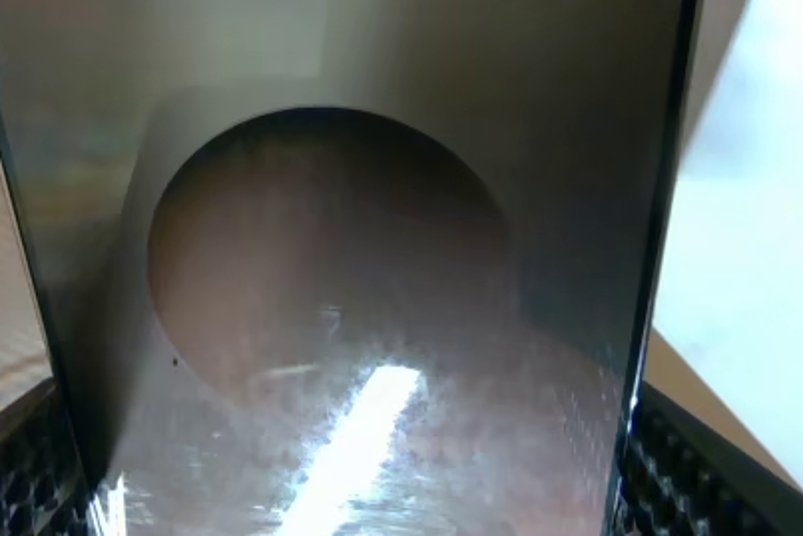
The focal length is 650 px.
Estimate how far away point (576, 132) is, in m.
0.07
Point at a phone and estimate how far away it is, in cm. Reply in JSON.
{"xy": [331, 36], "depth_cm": 7.3}
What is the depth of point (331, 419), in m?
0.09
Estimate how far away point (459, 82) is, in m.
0.07
